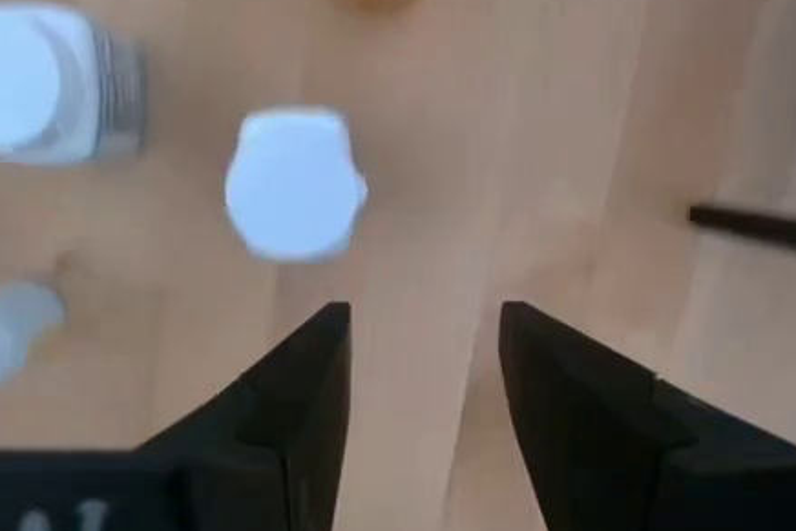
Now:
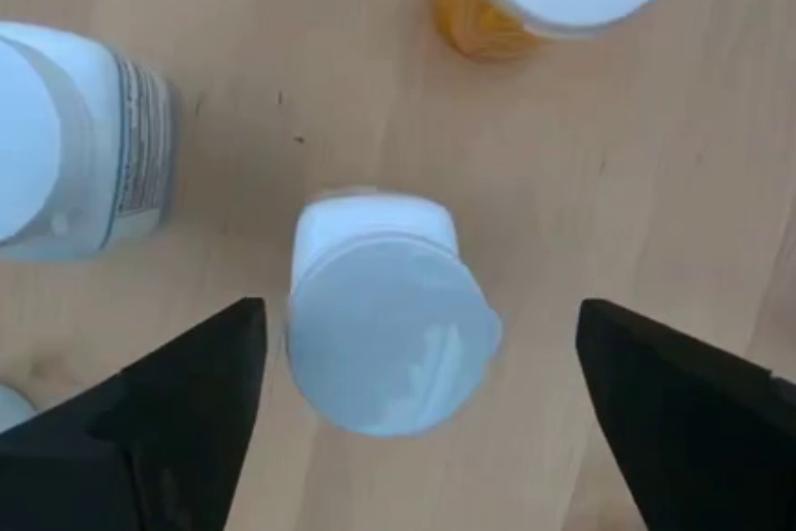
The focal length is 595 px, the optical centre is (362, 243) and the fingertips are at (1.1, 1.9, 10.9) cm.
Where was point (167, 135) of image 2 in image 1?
[138, 80]
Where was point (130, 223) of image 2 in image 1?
[114, 140]
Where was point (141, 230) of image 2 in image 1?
[124, 148]
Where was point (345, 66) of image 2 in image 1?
[269, 24]
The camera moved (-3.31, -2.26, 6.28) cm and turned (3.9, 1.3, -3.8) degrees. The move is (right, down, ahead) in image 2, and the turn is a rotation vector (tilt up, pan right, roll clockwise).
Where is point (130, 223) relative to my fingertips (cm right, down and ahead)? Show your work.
In image 1: (114, 140)
Lens distortion: small
With the camera's turn undone = (114, 140) rotated by (-3.9, -1.3, 3.8) degrees = (107, 164)
Disparity in y = 164 - 223 = -59 px
Pixels from centre = 164 - 243 = -79 px
Depth = (focal length * move down - pixels from centre * move ahead) / disparity = (595 * (-2.26) - (-79) * 6.28) / (-59) = (-1344.7 - (-496.12)) / (-59) = -848.58 / (-59) = 14.4 cm
Right of the camera = (x - centre x) * depth / focal length = (130 - 362) * 14.4 / 595 = -5.6 cm
Down from the camera = (y - centre y) * depth / focal length = (223 - 243) * 14.4 / 595 = -0.5 cm
From the fingertips = (right, down, depth) - fingertips = (-5.6, -0.5, 14.4) - (1.1, 1.9, 10.9) = (-6.7, -2.4, 3.5) cm
Between the fingers? no
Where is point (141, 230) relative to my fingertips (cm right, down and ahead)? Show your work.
In image 1: (124, 148)
Lens distortion: small
With the camera's turn undone = (124, 148) rotated by (-3.9, -1.3, 3.8) degrees = (116, 172)
Disparity in y = 172 - 230 = -58 px
Pixels from centre = 172 - 243 = -71 px
Depth = (focal length * move down - pixels from centre * move ahead) / disparity = (595 * (-2.26) - (-71) * 6.28) / (-58) = (-1344.7 - (-445.88)) / (-58) = -898.82 / (-58) = 15.5 cm
Right of the camera = (x - centre x) * depth / focal length = (141 - 362) * 15.5 / 595 = -5.8 cm
Down from the camera = (y - centre y) * depth / focal length = (230 - 243) * 15.5 / 595 = -0.3 cm
From the fingertips = (right, down, depth) - fingertips = (-5.8, -0.3, 15.5) - (1.1, 1.9, 10.9) = (-6.9, -2.2, 4.6) cm
Between the fingers? no
